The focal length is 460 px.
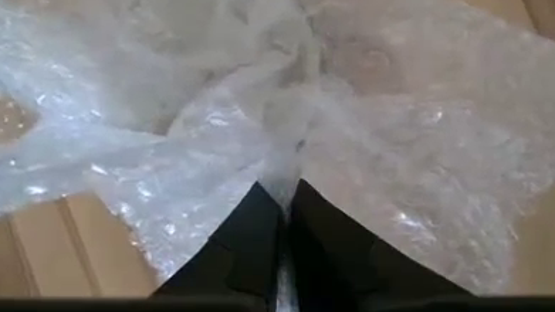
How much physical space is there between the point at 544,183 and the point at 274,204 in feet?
0.682

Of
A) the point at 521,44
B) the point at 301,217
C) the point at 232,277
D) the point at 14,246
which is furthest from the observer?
the point at 14,246

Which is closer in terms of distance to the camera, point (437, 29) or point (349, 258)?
point (349, 258)

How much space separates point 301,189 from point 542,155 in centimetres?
19.9

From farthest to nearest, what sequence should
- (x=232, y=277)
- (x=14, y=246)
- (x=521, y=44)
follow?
(x=14, y=246), (x=521, y=44), (x=232, y=277)

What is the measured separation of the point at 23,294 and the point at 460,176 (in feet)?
0.930

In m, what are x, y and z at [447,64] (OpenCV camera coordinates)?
(0.092, -0.050, 0.255)

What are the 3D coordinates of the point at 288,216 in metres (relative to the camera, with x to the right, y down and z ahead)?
(0.002, 0.011, 0.089)

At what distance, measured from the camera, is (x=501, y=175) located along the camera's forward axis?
25.3cm

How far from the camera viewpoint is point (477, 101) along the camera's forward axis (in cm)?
25.3

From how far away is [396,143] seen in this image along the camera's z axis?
0.842 ft

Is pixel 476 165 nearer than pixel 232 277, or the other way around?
pixel 232 277

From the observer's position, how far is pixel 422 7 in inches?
9.93

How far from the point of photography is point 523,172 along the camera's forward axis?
0.821 ft

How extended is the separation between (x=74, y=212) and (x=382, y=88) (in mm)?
206

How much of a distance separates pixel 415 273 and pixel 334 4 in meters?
0.222

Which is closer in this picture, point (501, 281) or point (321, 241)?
point (321, 241)

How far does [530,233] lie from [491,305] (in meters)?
0.240

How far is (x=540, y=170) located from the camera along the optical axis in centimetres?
24.8

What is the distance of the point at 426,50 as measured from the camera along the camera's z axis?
0.256 metres

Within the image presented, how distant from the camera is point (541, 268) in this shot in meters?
0.247

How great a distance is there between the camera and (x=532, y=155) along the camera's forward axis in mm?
249

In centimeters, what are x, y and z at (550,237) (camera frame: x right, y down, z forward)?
(13.6, 4.1, 24.6)
